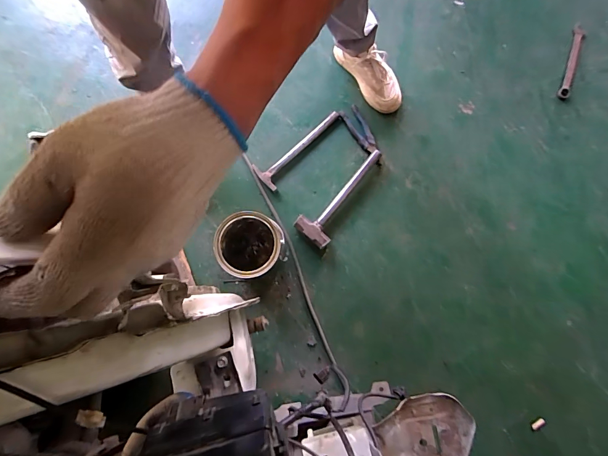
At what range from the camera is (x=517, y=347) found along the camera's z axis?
981 millimetres

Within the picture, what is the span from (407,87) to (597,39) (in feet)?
1.955

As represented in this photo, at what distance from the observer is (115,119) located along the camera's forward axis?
0.564ft

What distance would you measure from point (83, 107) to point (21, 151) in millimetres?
218

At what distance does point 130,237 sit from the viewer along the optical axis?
174mm

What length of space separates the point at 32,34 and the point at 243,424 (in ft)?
4.525

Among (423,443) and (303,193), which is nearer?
(423,443)

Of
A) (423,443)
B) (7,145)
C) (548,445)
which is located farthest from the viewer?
(7,145)

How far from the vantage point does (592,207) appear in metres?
1.023

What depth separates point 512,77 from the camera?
41.37 inches

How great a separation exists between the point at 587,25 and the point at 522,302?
2.816 feet

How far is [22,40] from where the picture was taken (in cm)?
108.7

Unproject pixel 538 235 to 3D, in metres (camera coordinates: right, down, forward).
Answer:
(0.665, 0.022, 0.999)

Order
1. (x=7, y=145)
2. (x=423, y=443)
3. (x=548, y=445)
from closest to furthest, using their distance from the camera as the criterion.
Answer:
(x=423, y=443) → (x=548, y=445) → (x=7, y=145)

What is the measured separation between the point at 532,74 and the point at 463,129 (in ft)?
0.866

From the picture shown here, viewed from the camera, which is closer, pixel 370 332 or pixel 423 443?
pixel 423 443

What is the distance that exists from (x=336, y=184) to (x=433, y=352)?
533 millimetres

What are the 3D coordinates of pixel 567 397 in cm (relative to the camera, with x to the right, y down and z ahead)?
(70.8, 45.6, 94.5)

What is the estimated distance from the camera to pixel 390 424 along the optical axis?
674mm

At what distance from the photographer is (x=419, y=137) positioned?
1.046 meters

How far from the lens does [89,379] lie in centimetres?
30.4

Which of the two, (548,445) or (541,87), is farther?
(541,87)

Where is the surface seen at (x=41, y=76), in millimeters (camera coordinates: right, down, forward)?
(-783, -453, 1048)
